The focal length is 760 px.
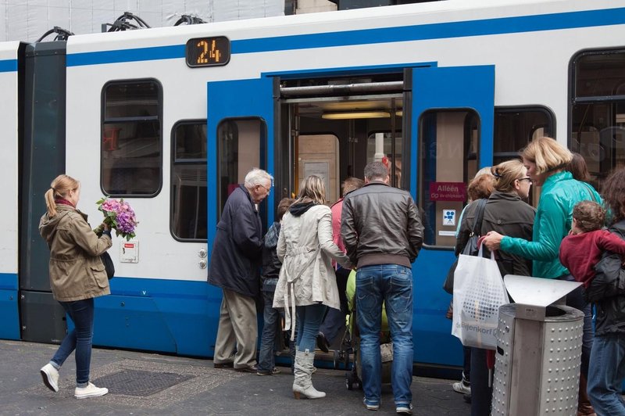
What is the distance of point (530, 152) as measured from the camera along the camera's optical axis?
460 cm

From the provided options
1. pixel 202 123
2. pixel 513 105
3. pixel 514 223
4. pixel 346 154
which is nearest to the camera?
pixel 514 223

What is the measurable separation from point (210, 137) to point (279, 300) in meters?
1.72

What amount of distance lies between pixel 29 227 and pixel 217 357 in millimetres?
2442

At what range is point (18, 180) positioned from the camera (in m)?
7.60

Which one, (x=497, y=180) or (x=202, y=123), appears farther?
(x=202, y=123)

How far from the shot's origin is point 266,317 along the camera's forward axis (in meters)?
6.40

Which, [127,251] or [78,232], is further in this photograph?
[127,251]

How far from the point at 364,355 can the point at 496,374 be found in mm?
1360

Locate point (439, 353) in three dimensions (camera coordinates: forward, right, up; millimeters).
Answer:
(5988, 999, -1140)

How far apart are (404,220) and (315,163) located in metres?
3.29

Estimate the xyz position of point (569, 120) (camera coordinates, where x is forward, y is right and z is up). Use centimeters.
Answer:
(555, 187, 64)

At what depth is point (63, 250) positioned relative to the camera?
5.54 meters

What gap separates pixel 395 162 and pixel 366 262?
2.80 metres

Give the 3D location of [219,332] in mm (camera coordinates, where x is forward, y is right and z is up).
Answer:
(6613, -804, -1082)

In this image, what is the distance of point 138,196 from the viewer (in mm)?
7051

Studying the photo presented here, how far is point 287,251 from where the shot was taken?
587 centimetres

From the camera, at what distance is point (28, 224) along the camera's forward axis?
7547 mm

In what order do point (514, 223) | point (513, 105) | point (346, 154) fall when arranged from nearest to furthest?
point (514, 223) → point (513, 105) → point (346, 154)

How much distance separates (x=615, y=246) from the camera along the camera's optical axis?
3941 mm

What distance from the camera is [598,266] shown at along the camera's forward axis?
3.98m

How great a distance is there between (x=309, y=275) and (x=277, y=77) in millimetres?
1802

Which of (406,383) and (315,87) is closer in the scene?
(406,383)
